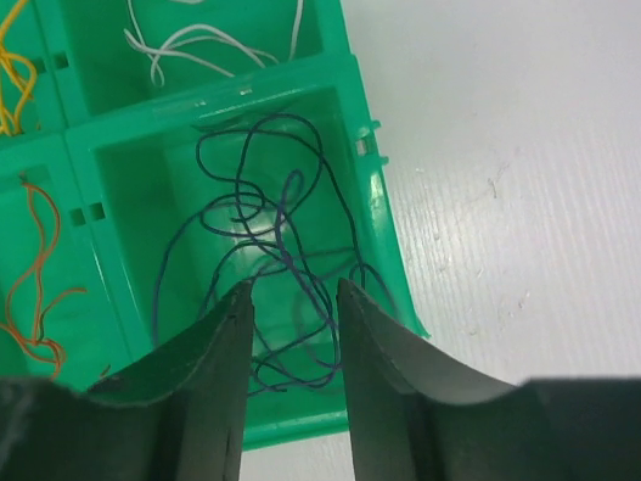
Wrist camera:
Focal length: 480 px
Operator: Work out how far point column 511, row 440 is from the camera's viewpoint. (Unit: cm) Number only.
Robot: 4.9
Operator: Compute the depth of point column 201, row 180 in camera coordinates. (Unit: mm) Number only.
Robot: 262
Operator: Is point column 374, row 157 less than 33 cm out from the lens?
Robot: yes
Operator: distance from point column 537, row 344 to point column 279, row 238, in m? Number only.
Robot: 0.158
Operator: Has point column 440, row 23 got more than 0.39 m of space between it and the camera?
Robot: no
